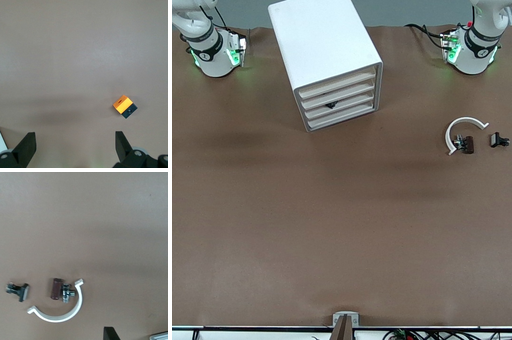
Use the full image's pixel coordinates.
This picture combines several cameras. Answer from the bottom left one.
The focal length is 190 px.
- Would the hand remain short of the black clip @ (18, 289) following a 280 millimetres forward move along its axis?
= Yes
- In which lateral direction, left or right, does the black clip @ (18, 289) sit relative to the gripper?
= left
